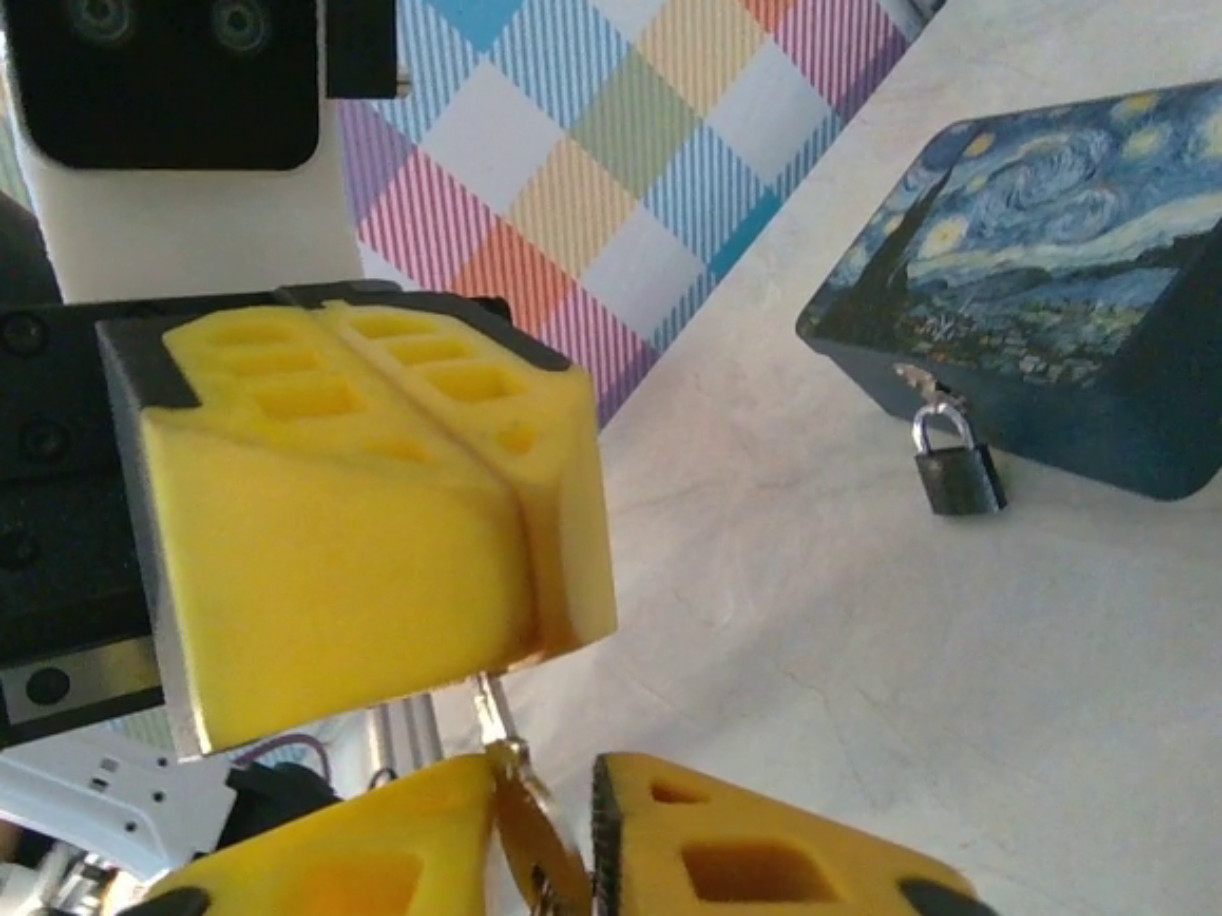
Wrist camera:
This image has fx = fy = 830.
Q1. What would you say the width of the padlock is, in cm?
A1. Around 2.9 centimetres, I'd say.

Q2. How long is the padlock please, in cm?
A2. That's around 5.0 centimetres.

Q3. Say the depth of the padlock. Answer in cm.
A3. I'd say 34.8 centimetres.

